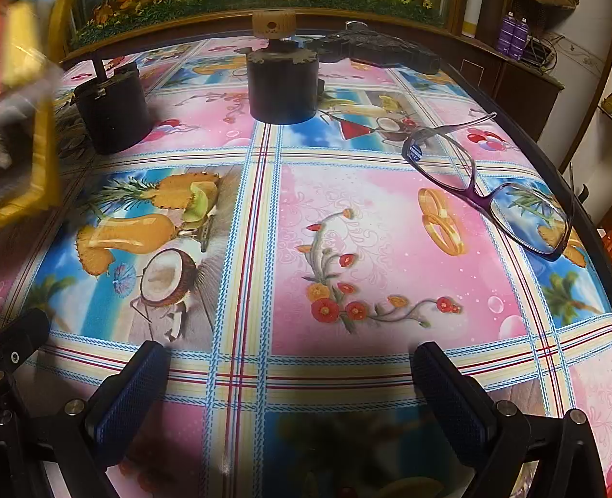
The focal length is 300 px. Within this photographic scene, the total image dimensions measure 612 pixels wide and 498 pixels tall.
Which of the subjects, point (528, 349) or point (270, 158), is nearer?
point (528, 349)

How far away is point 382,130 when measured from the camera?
0.748ft

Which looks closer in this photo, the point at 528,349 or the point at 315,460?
the point at 315,460

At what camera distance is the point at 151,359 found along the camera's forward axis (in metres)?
0.089

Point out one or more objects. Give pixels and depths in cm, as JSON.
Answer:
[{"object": "table", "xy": [391, 224], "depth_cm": 16.1}]

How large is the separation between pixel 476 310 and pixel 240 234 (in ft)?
0.416

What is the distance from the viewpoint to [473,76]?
1007 millimetres

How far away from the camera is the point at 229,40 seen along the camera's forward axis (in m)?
0.445

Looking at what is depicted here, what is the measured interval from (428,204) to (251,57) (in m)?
0.169

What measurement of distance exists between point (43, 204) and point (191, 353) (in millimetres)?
119

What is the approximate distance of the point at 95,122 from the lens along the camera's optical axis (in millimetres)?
174

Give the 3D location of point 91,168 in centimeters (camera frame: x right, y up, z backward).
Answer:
(-17.4, 6.8, -19.0)

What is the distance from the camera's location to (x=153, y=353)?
0.303 feet

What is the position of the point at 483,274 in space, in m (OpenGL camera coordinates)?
(0.097, -0.013, -0.140)

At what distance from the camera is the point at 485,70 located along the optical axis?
952 millimetres

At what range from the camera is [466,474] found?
8.0 cm

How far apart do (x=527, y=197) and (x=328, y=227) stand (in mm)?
164

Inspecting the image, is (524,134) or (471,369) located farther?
(524,134)
